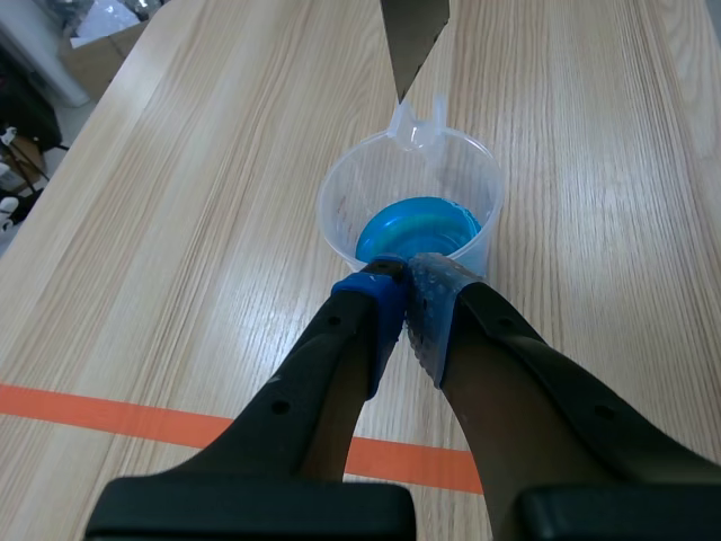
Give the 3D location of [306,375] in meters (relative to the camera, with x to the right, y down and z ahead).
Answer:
(-0.010, 0.017, 0.076)

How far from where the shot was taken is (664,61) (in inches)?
13.36

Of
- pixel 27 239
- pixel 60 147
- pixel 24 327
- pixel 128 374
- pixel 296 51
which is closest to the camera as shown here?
pixel 128 374

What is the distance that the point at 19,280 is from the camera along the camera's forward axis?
1.267 ft

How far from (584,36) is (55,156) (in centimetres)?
211.3

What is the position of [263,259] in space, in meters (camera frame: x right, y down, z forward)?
(-0.076, -0.014, 0.333)

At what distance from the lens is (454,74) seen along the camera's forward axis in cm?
38.6

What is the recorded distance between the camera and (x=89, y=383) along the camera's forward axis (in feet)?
1.031

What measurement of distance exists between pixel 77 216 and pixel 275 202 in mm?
203

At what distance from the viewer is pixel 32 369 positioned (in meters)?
0.333

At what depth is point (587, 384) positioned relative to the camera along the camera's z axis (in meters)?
0.072

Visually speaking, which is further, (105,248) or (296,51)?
(296,51)

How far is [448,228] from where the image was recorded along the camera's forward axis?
276 mm

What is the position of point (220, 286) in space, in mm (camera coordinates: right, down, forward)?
(-107, 6, 330)

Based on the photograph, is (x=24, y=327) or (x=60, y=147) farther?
(x=60, y=147)

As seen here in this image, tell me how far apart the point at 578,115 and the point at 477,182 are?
0.501 ft

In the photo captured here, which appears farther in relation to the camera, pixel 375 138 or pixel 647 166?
pixel 647 166

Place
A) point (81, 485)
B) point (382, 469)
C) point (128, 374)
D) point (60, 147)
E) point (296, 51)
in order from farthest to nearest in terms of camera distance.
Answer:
point (60, 147) → point (296, 51) → point (128, 374) → point (81, 485) → point (382, 469)

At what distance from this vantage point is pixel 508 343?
0.083m

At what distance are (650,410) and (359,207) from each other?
7.51 inches

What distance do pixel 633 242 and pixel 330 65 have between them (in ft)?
1.048

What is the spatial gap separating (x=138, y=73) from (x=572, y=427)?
0.603 meters

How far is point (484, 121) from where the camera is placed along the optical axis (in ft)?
1.152
